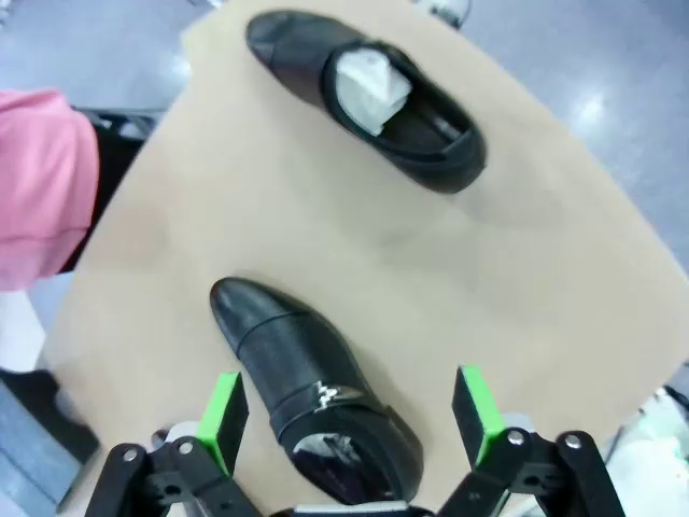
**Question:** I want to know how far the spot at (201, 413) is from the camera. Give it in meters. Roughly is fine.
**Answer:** Around 0.43 m

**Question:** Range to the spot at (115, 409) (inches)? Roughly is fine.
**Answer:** Around 19 in

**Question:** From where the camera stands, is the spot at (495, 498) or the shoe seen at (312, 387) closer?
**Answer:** The spot at (495, 498)

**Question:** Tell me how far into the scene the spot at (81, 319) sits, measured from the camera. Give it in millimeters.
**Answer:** Around 476 mm

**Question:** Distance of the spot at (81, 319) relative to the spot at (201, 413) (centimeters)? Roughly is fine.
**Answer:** Around 24 cm

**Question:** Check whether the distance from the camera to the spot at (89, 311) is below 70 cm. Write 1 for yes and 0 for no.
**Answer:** 1

